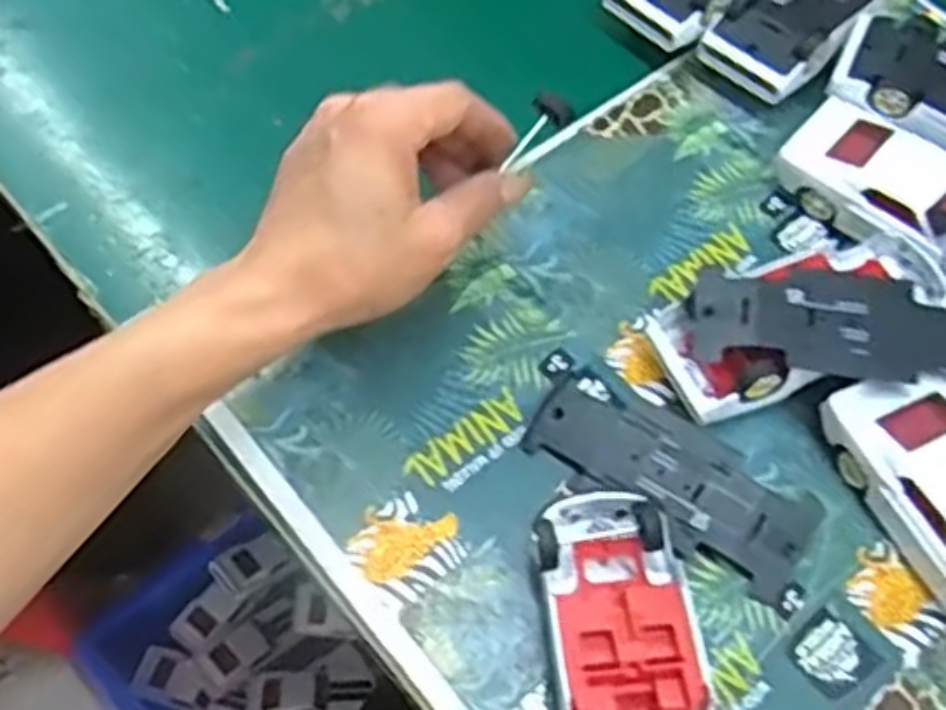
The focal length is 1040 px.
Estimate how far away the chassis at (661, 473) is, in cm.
43.5
